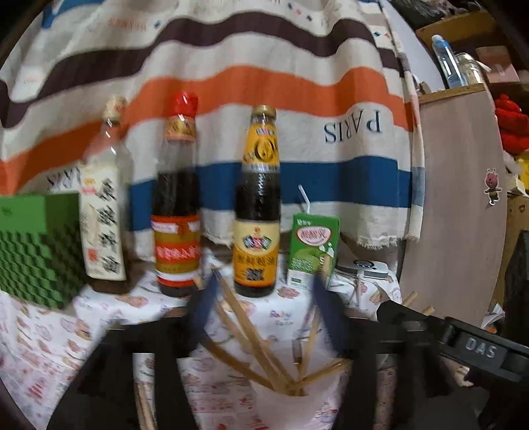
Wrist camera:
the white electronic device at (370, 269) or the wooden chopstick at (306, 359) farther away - The white electronic device
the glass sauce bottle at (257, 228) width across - 5.5 centimetres
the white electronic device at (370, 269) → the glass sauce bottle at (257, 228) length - 22.6 centimetres
